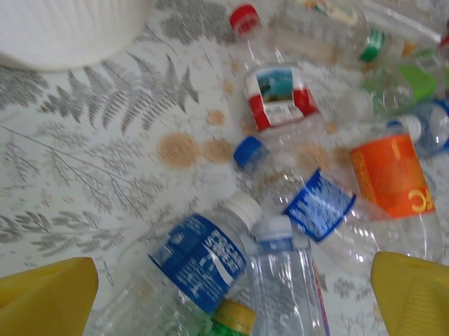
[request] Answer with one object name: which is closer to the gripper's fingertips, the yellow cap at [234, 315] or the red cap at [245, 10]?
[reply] The yellow cap.
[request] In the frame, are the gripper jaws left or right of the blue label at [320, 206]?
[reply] Left.
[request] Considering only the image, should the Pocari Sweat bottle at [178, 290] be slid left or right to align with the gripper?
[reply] Right.
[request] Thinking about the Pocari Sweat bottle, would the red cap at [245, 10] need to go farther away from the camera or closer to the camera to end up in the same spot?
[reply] Closer.
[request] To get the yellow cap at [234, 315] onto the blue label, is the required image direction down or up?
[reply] Up.
